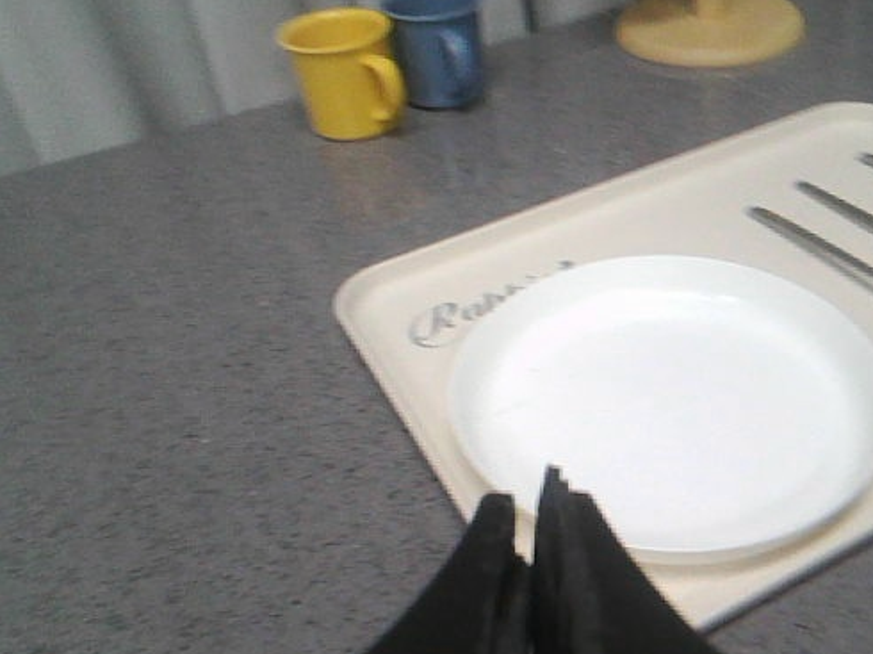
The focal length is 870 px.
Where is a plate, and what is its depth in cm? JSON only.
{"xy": [674, 398], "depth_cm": 38.7}
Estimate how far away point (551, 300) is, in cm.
43.2
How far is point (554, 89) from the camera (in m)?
0.666
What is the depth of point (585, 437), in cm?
37.3
